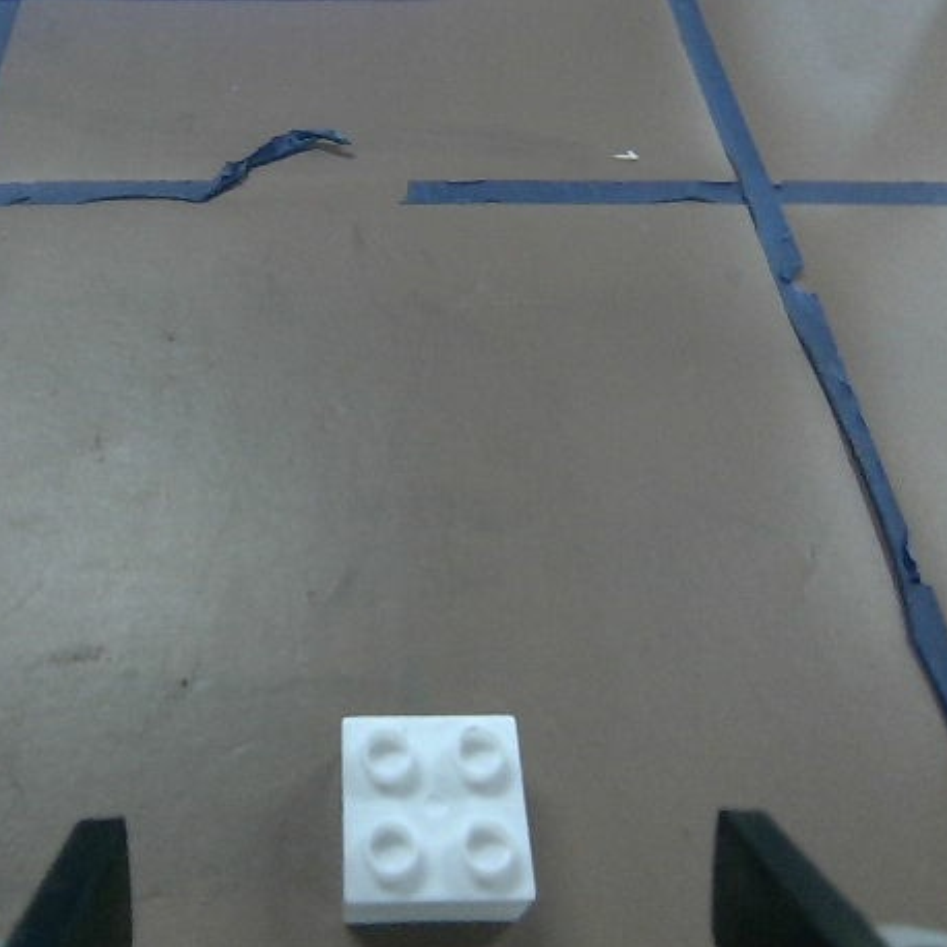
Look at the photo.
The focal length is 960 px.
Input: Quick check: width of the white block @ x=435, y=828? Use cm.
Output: 3.1 centimeters wide.
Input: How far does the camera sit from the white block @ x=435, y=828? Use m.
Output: Roughly 0.161 meters.
